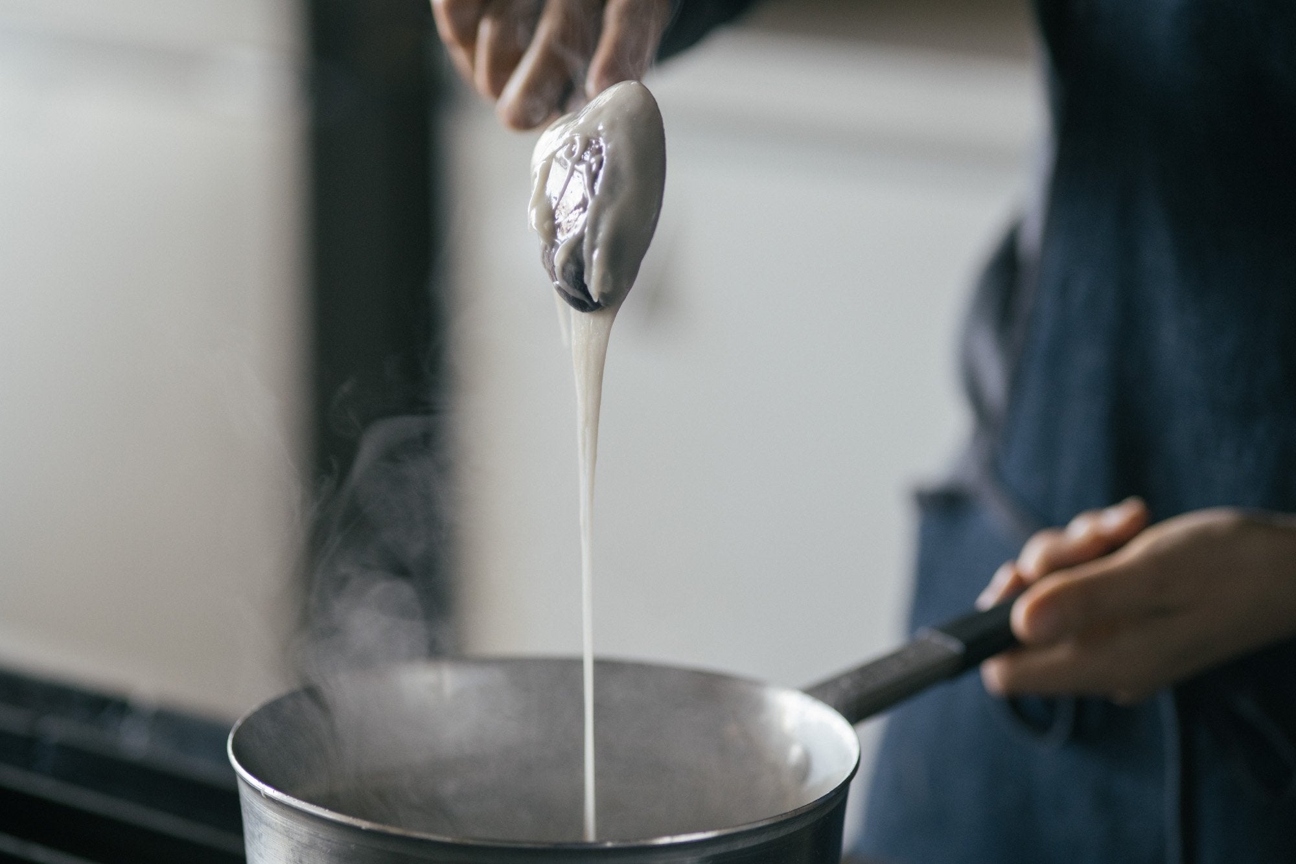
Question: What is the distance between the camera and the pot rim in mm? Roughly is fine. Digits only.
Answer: 597

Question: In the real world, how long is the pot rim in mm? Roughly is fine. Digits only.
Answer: 187

